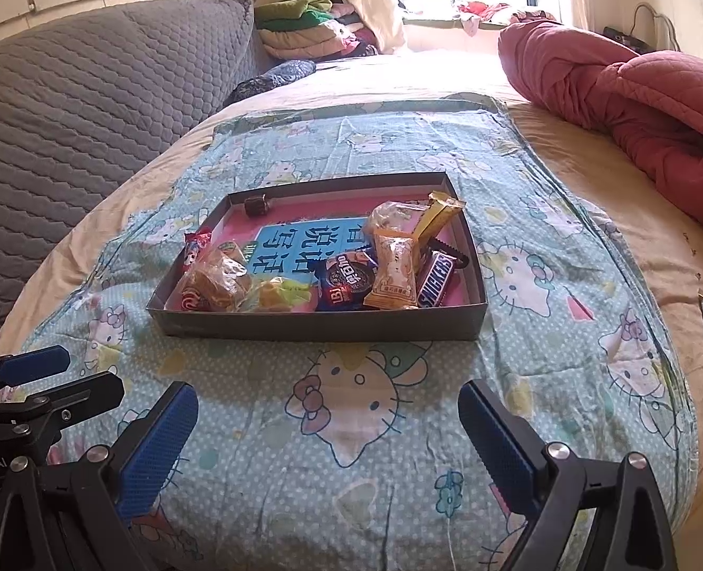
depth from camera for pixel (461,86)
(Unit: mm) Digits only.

803

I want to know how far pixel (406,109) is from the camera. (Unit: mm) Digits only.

664

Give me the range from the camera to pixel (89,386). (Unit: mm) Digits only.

109

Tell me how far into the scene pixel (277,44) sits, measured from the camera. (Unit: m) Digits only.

1.474

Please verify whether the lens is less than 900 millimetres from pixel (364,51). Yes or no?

No

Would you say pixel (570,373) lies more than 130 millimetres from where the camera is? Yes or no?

Yes

